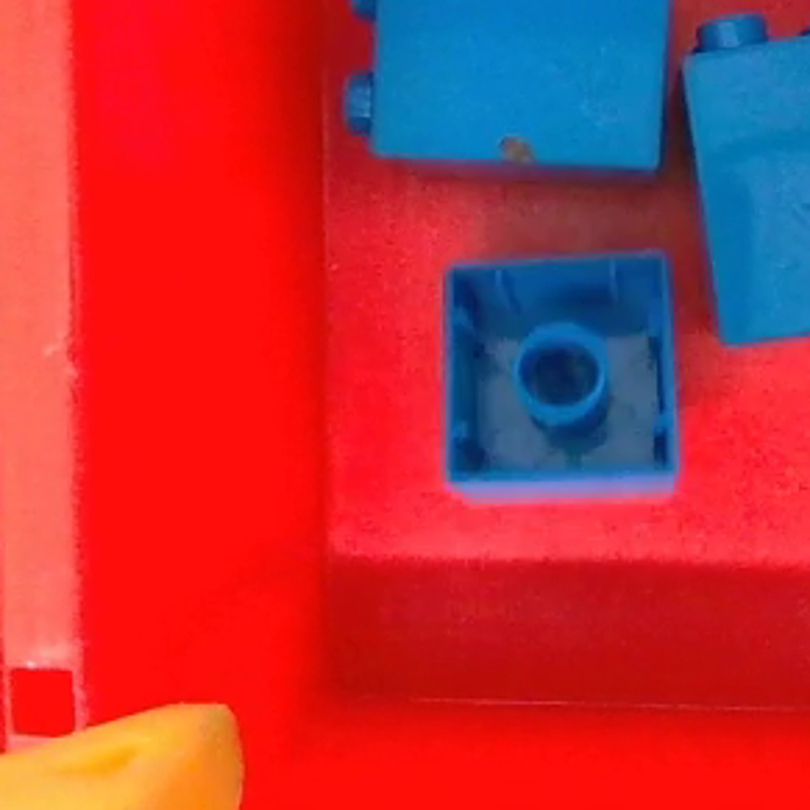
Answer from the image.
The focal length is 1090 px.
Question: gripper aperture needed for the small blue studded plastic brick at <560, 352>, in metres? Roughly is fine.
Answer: The small blue studded plastic brick at <560, 352>: about 0.03 m.

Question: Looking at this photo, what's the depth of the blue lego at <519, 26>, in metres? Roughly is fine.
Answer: Close to 0.14 m.

